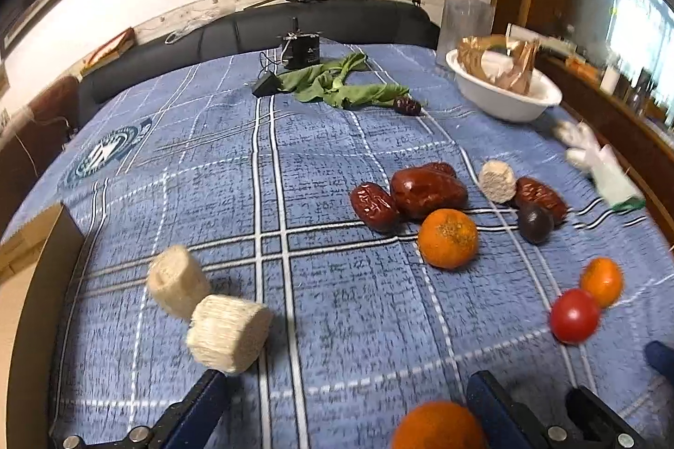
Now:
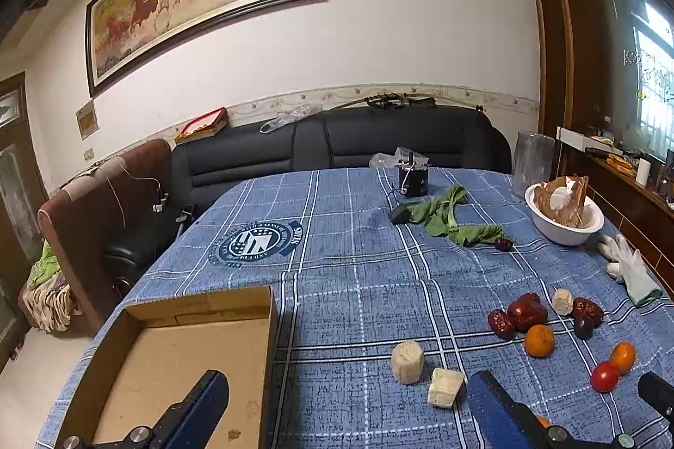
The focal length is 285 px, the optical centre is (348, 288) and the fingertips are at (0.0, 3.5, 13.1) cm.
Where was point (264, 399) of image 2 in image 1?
[26, 356]
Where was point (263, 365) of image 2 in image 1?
[22, 312]
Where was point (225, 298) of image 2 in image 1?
[34, 229]
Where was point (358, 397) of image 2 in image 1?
[128, 345]
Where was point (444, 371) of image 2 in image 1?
[219, 303]
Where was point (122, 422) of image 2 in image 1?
out of view
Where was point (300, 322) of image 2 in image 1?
[100, 239]
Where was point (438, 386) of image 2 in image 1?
[199, 336]
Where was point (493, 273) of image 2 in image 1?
[379, 137]
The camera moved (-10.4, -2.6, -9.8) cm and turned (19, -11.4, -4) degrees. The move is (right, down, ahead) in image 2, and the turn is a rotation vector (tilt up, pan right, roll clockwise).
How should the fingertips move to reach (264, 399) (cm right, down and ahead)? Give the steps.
In image 1: (26, 356)
Lens distortion: too large to triangulate
Depth ≈ 18.9 cm
Right of the camera ≈ -6.1 cm
Down from the camera ≈ 8.0 cm
Offset = (right, down, depth) - fingertips = (-6.1, 8.0, 18.9) - (0.0, 3.5, 13.1) = (-6.1, 4.5, 5.8) cm
Is that point where the fingertips would close? no
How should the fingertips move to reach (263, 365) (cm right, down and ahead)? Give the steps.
In image 1: (22, 312)
Lens distortion: too large to triangulate
Depth ≈ 20.5 cm
Right of the camera ≈ -6.5 cm
Down from the camera ≈ 5.9 cm
Offset = (right, down, depth) - fingertips = (-6.5, 5.9, 20.5) - (0.0, 3.5, 13.1) = (-6.5, 2.4, 7.4) cm
Is that point where the fingertips would close? no
